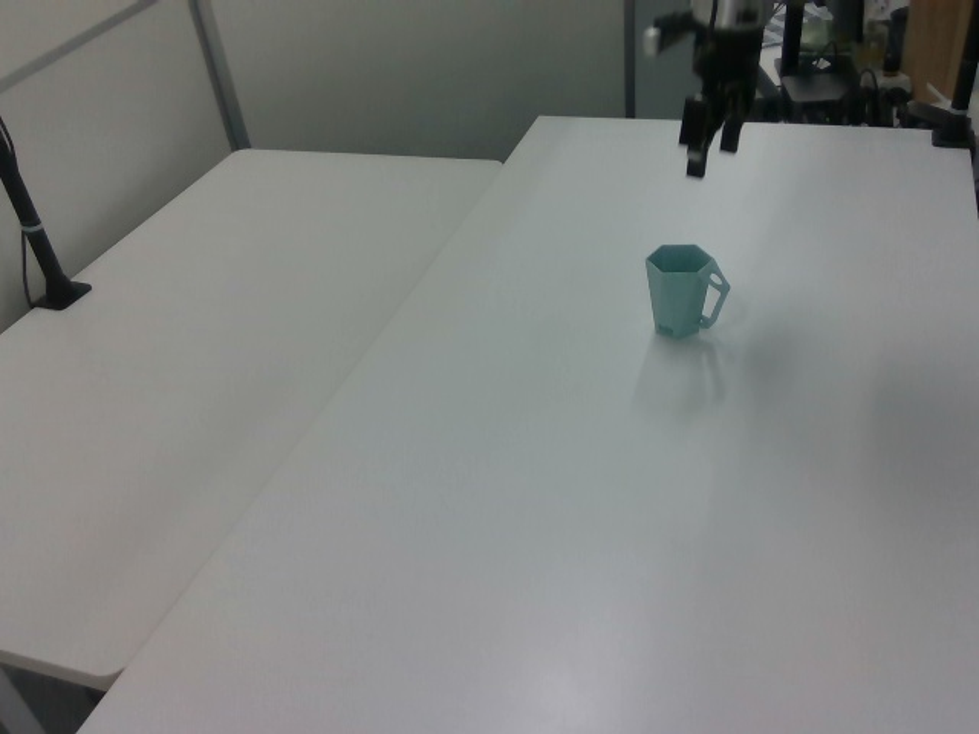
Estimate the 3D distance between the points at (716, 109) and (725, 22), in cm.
10.1
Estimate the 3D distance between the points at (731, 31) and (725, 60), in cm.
3.4
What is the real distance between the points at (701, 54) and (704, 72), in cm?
2.0
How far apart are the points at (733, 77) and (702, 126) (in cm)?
6.3
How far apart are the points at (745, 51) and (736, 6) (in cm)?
5.4
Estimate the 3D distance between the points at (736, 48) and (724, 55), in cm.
1.5
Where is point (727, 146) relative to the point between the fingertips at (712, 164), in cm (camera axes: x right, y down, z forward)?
2.5, -2.8, 2.4
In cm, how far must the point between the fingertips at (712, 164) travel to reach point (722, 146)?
4.5
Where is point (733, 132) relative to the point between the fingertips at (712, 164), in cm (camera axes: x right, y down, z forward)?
2.9, -4.2, 1.0
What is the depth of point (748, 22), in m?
1.003
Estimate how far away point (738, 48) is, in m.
1.034
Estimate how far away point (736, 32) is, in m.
1.031
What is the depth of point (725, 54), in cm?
103.8
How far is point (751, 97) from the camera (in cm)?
114.7
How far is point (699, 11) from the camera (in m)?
1.031
